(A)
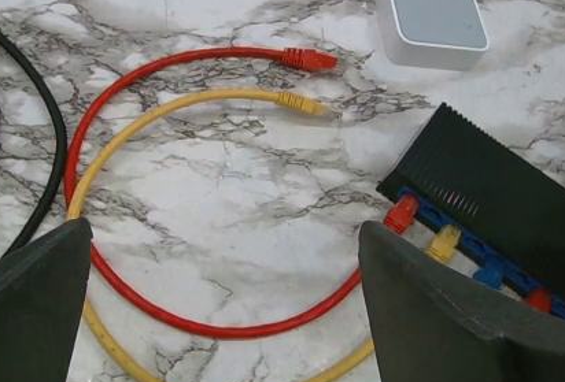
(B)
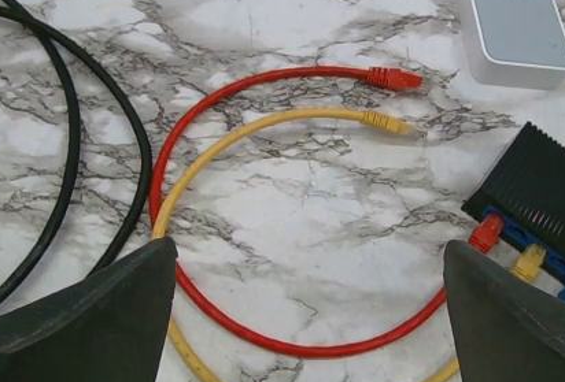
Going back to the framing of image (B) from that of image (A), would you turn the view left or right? left
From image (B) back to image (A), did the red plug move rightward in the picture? no
